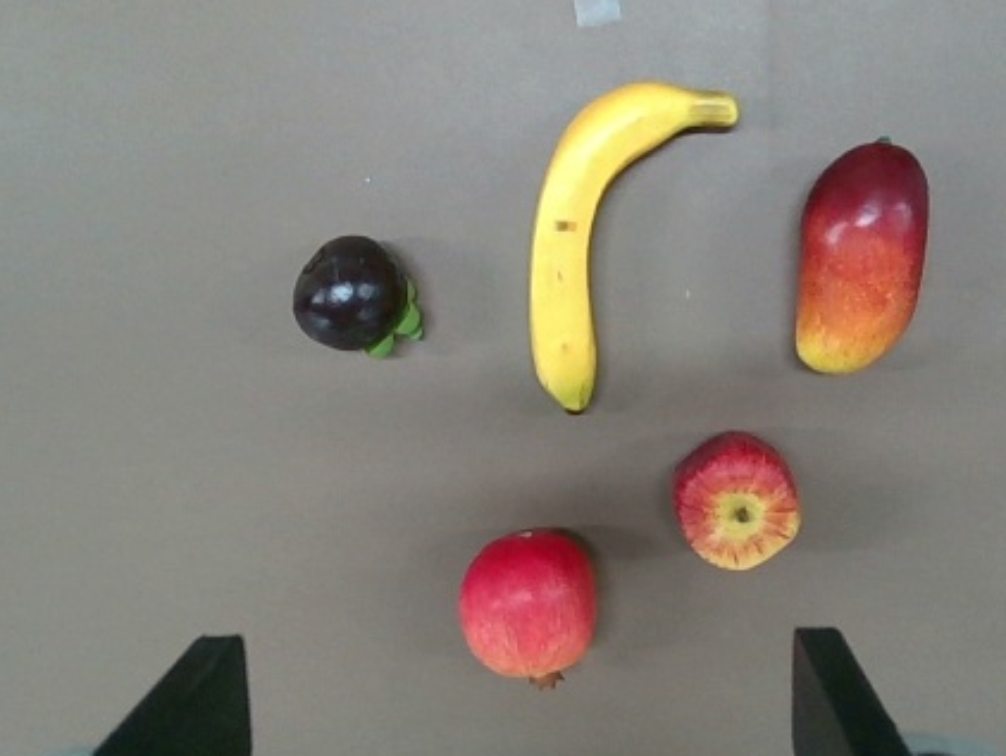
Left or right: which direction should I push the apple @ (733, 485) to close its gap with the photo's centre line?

Left

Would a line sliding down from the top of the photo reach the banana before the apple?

Yes

